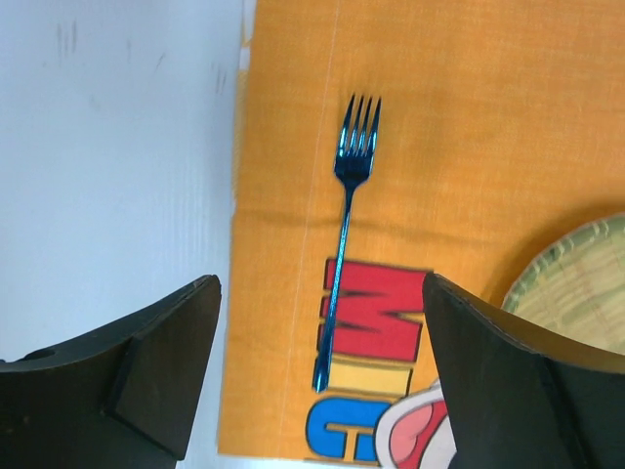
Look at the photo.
What is the distance between the camera and pixel 62,234?
a: 1098 mm b: 532 mm c: 258 mm d: 2266 mm
=> c: 258 mm
Tell me by how much pixel 491,218 is farther from the camera than pixel 72,421.
a: 189 mm b: 99 mm
=> a: 189 mm
Camera distance of pixel 601,68?
a: 227 mm b: 467 mm
=> a: 227 mm
Find the distance between pixel 62,234 and pixel 491,218.
a: 290 mm b: 517 mm
=> a: 290 mm
